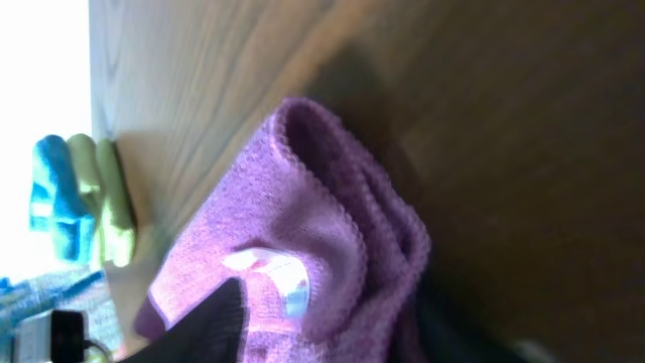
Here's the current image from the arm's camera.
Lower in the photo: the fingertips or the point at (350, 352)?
The point at (350, 352).

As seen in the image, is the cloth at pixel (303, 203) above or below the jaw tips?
Above.

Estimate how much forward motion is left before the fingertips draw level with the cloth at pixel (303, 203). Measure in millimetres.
~12 millimetres.

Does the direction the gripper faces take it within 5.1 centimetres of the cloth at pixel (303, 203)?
Yes.

